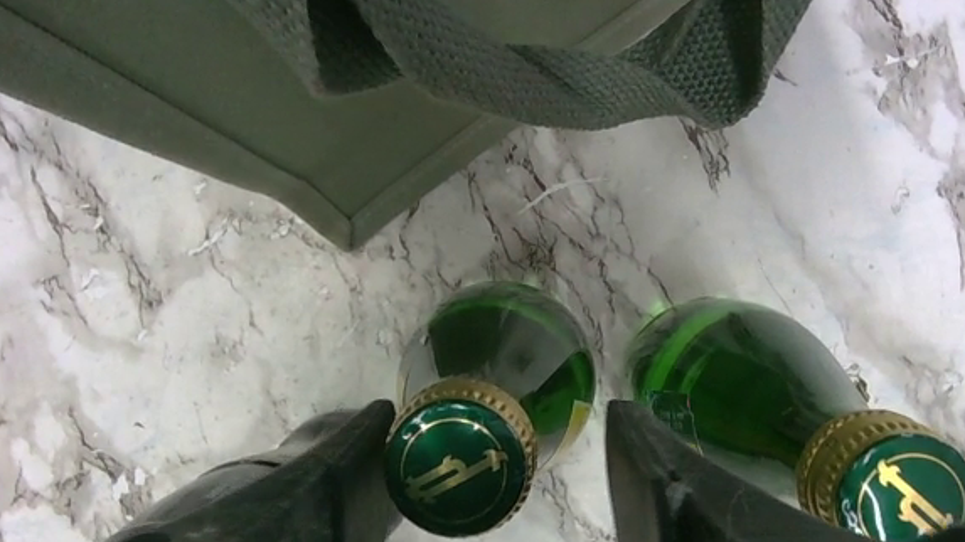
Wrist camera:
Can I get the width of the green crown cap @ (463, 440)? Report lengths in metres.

0.027 m, roughly.

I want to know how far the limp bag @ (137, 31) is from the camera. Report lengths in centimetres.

Somewhere near 12.7 cm.

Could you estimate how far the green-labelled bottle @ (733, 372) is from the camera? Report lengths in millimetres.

It's 180 mm away.

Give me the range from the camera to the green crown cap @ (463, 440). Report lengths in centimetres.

Its depth is about 11.5 cm.

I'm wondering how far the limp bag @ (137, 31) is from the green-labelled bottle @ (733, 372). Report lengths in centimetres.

Best guess: 15.7 cm.

